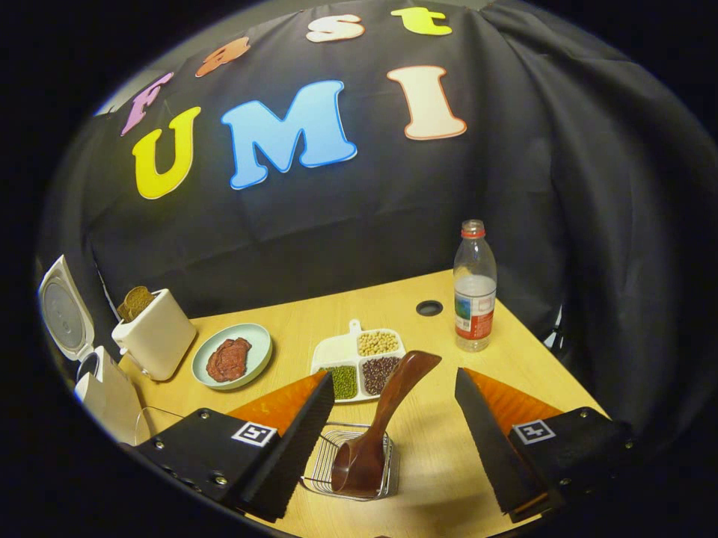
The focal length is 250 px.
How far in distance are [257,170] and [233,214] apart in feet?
0.489

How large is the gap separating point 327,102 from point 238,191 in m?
0.355

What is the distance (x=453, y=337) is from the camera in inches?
14.47

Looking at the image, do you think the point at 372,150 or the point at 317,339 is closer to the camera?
the point at 317,339

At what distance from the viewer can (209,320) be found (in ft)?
1.965

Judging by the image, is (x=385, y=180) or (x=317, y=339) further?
(x=385, y=180)

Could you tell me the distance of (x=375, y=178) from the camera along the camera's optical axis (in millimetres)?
562

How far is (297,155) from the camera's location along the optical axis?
536 millimetres

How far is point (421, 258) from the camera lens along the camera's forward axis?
0.643 metres

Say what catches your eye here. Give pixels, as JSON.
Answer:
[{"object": "wooden spoon", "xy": [381, 426]}, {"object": "chopstick holder", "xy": [324, 465]}]

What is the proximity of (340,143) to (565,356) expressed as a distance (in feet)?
3.091

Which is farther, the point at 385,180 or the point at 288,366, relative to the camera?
the point at 385,180

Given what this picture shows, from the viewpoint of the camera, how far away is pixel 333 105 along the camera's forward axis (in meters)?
0.484

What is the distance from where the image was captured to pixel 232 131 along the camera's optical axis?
0.493 meters

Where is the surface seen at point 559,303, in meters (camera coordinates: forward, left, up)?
(0.509, -0.571, -0.115)

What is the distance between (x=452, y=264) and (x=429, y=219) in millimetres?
165

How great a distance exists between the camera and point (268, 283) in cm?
66.4

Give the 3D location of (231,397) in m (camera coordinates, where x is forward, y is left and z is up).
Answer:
(0.321, 0.236, -0.251)
